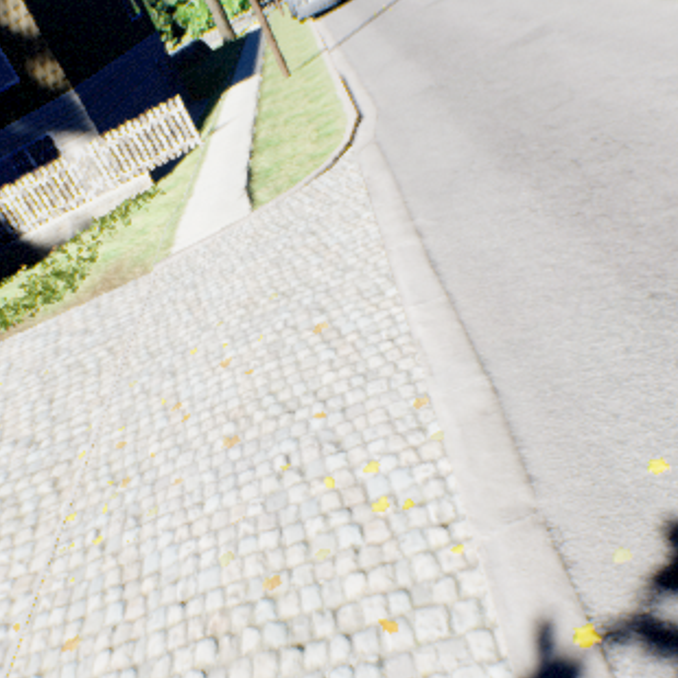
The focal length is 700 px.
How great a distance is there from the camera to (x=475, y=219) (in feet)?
23.6

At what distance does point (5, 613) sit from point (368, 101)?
36.2 ft

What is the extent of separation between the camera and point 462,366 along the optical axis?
527 centimetres

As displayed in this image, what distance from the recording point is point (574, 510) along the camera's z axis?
387 cm

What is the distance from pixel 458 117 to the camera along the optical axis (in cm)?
1017

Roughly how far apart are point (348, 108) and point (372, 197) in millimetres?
4889

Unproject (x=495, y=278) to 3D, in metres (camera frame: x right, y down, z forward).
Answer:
(1.26, -0.51, 6.13)

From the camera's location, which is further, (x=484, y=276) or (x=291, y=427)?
(x=484, y=276)

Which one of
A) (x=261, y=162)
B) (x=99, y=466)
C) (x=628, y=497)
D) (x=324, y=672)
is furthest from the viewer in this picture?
(x=261, y=162)

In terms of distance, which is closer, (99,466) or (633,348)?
(633,348)

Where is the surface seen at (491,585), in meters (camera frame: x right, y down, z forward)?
(0.73, 1.23, 3.67)

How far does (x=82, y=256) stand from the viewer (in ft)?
42.0

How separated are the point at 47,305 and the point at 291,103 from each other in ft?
25.0

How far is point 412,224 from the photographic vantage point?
7730 millimetres

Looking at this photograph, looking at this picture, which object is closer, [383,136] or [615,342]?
[615,342]

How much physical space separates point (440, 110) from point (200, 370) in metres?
6.12

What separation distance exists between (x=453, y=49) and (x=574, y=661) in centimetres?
1267

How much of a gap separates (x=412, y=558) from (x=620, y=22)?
9.41 m

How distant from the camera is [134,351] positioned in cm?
805

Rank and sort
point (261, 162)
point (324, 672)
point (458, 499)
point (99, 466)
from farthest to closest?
1. point (261, 162)
2. point (99, 466)
3. point (458, 499)
4. point (324, 672)

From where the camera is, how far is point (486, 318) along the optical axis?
5694mm

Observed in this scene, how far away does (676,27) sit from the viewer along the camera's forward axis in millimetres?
9450

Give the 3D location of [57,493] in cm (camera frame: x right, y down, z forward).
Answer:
(-258, 141, 607)
